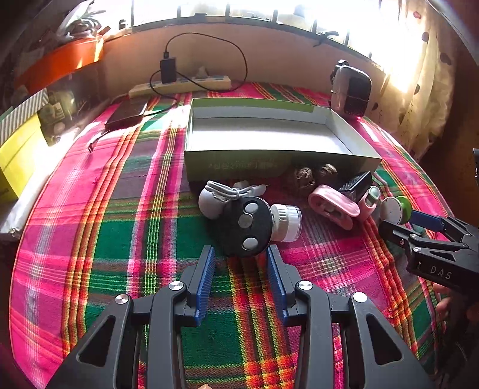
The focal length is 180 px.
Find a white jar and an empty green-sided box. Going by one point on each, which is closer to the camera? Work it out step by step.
White jar: at (286, 221), depth ≈ 12.2 cm
Empty green-sided box: at (269, 163), depth ≈ 17.3 cm
Comparison: 12.2 < 17.3
Closer: white jar
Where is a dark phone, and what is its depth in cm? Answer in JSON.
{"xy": [126, 114], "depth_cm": 25.7}
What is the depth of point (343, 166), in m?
0.19
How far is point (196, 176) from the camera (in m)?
0.17
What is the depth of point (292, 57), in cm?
43.0
